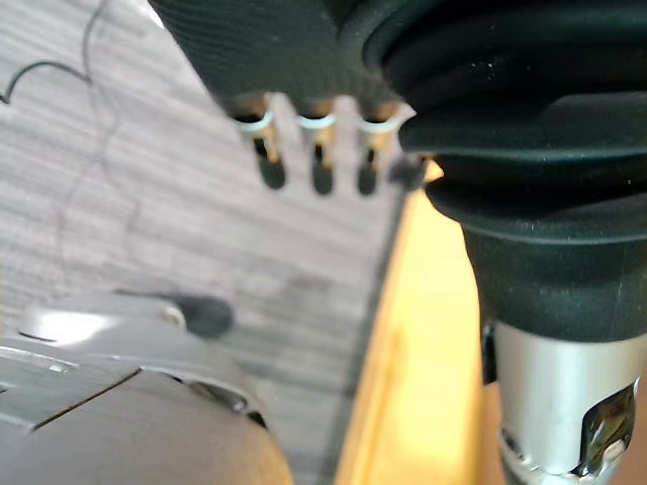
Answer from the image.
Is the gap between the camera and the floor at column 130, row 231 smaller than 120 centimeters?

Yes

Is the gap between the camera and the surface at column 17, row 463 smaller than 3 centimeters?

No

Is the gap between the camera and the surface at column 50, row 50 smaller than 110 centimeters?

Yes

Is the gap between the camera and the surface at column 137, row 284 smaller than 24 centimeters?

No

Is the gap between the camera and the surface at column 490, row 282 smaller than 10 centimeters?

Yes

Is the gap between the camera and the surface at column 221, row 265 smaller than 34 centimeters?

No

